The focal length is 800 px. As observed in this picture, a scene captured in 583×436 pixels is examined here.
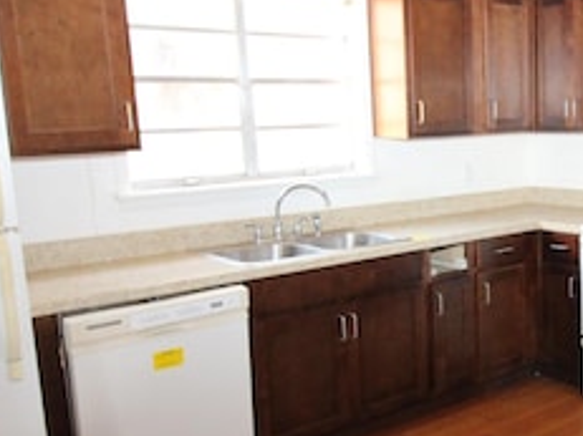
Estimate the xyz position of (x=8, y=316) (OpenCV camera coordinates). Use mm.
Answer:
(-784, 294, 2551)

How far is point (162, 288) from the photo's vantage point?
309cm

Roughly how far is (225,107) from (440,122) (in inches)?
43.1

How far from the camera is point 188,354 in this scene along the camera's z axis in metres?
3.07

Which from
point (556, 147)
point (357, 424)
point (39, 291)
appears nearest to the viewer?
point (39, 291)

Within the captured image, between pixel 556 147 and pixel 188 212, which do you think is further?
pixel 556 147

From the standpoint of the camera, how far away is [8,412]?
102 inches

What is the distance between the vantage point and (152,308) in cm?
299

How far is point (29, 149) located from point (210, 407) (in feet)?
3.71

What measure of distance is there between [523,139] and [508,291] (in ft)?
4.24

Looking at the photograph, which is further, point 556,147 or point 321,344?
point 556,147

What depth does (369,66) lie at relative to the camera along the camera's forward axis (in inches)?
172

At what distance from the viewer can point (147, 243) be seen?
148 inches

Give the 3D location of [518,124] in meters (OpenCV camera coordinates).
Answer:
(1.31, -0.55, 4.48)

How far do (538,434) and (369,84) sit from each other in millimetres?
2061

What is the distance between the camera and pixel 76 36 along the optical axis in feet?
10.6

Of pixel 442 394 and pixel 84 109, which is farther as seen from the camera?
pixel 442 394

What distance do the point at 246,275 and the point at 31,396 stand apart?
940 mm

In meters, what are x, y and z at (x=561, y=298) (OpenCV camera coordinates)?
(1.45, 0.43, 4.09)

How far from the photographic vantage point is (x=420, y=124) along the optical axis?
4.17 m

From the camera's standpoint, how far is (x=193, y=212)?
12.7ft

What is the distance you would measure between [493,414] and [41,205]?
2.24 m

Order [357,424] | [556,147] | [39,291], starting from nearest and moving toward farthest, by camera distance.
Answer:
[39,291]
[357,424]
[556,147]
